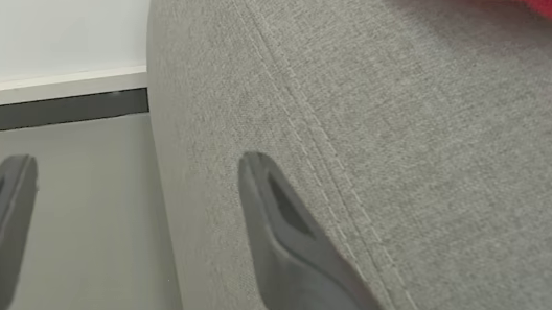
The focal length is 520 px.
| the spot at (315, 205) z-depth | 0.164m |
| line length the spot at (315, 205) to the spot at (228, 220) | 0.047m |
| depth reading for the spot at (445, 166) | 0.152m |
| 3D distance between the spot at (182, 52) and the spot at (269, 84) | 0.091m |
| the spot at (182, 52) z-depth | 0.273m |
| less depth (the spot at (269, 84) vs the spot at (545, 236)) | the spot at (545, 236) |
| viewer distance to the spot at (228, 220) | 0.199m |
